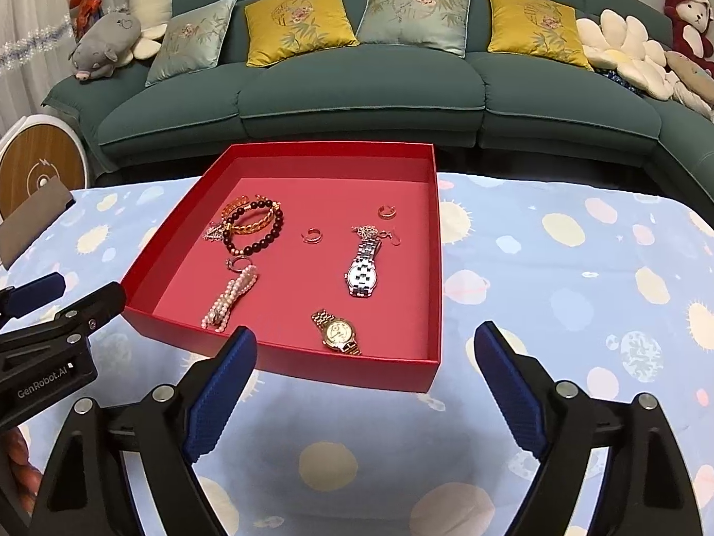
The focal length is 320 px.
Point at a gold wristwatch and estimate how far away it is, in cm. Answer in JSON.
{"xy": [338, 333], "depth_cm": 20.4}
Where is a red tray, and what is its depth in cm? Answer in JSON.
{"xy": [332, 186], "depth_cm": 35.2}
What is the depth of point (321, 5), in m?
0.98
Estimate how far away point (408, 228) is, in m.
0.30
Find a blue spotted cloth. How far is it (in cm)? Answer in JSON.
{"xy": [624, 294], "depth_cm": 21.5}
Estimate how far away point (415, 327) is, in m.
0.22
